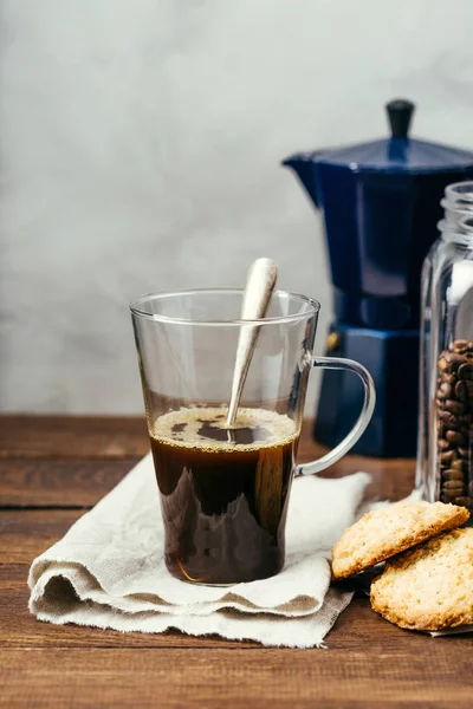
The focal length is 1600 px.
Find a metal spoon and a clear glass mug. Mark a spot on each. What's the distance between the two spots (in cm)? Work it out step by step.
Metal spoon: at (251, 332), depth ≈ 73.0 cm
Clear glass mug: at (215, 457), depth ≈ 72.6 cm
Offset across the image ≈ 5.9 cm
Depth offset = 73.0 - 72.6 = 0.4 cm
Straight-line distance = sqrt(offset across the image^2 + depth offset^2) = sqrt(5.9^2 + 0.4^2) = 5.9 cm
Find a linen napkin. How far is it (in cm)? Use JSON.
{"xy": [161, 602], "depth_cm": 72.5}
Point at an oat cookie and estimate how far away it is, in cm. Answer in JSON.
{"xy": [391, 533], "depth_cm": 71.5}
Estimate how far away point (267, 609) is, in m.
0.709
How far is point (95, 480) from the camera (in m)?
0.925
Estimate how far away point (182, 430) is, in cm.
73.7
